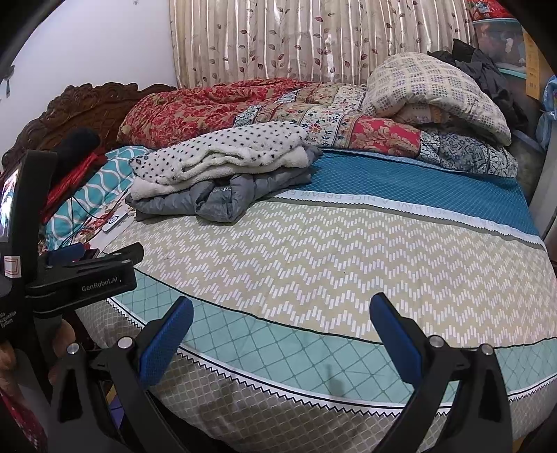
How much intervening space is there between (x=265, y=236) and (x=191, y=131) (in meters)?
0.650

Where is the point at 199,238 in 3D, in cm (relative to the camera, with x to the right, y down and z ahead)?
(-16.0, -0.2, 40.5)

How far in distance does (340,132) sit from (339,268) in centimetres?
49.7

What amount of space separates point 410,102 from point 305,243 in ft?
2.057

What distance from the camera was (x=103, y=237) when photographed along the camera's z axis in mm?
463

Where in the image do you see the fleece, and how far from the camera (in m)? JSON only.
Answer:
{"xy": [223, 153], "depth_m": 0.451}

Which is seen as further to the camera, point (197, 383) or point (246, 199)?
point (246, 199)

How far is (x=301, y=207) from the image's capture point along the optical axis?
0.452 metres

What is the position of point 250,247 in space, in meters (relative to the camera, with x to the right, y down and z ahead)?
(-0.053, 0.015, 0.379)

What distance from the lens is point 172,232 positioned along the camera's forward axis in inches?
16.42

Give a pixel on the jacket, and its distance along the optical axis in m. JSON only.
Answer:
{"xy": [223, 199], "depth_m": 0.455}

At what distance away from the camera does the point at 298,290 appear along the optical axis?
300 millimetres

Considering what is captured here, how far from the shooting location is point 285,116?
665 millimetres

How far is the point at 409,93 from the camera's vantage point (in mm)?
481

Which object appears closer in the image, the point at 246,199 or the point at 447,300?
the point at 447,300

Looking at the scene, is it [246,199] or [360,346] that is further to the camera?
[246,199]

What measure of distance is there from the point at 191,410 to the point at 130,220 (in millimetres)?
528

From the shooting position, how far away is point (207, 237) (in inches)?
16.10

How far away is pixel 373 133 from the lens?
580mm
